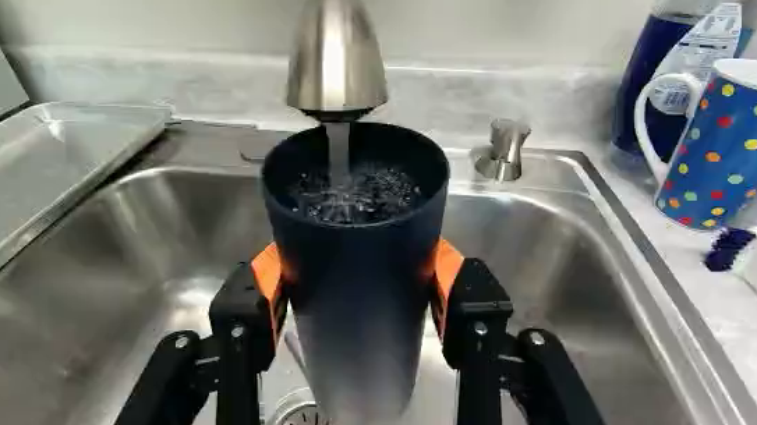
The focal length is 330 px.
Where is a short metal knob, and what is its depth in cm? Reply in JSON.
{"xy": [505, 151], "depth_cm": 37.4}
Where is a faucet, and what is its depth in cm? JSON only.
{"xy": [338, 48], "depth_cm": 14.7}
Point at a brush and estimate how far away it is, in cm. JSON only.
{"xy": [731, 248], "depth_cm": 26.9}
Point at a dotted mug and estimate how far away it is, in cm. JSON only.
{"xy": [731, 148], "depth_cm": 27.1}
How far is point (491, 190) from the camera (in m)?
0.374
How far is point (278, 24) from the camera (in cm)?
44.3
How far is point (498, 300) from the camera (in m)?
0.120
